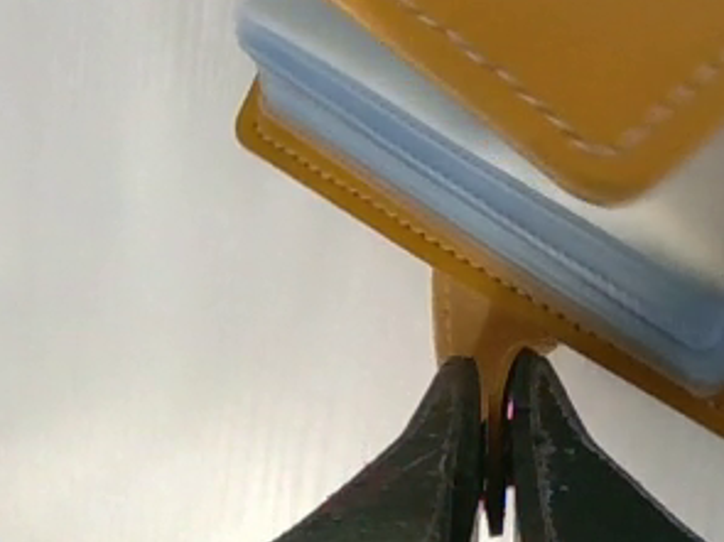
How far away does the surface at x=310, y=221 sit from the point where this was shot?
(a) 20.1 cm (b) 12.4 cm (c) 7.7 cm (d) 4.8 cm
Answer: a
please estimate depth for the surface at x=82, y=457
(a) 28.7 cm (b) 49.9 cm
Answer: a
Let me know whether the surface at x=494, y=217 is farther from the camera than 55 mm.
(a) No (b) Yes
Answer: b
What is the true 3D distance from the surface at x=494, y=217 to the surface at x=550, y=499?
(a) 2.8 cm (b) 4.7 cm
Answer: b
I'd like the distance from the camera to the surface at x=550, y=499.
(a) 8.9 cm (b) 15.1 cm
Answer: a
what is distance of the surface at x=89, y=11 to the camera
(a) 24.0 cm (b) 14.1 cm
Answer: a
